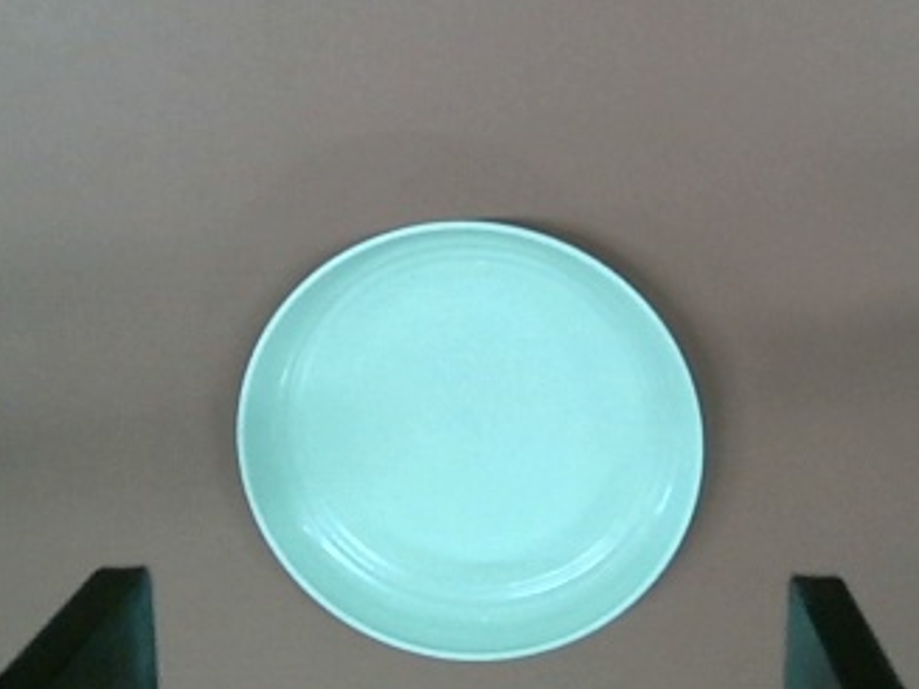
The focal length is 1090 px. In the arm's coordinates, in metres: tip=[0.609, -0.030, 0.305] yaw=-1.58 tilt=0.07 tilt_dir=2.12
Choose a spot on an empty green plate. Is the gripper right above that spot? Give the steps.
Empty green plate: at (467, 437)
Spot straight below the gripper: (562, 242)
Gap right in the image: about -0.043 m
Gap up in the image: about -0.091 m
Image right, in the arm's axes = (cos(yaw), sin(yaw)) = (cos(-1.58), sin(-1.58)) = (-0.009, -1.000)
Image up, in the arm's axes = (-sin(yaw), cos(yaw)) = (1.000, -0.009)
Move = gap right * image right + gap up * image up = -0.043 * (-0.009, -1.000) + (-0.091) * (1.000, -0.009) = (-0.091, 0.044) m
Goal = tip + move = (0.609, -0.030) + (-0.091, 0.044) = (0.518, 0.014) m
Distance to move = sqrt((-0.091)^2 + 0.044^2) = 0.101 m
Lined up (within 0.02 m)? 0.101 >= 0.02, so no
